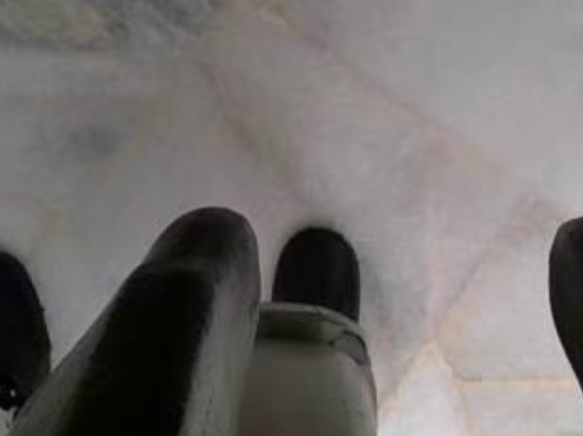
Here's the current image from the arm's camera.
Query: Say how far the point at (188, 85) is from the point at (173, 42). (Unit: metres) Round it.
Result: 0.04 m
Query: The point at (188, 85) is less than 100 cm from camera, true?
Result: yes
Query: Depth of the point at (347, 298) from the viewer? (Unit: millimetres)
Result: 614 mm
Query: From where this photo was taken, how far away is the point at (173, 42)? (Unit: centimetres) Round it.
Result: 66 cm
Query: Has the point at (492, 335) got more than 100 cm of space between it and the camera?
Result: no
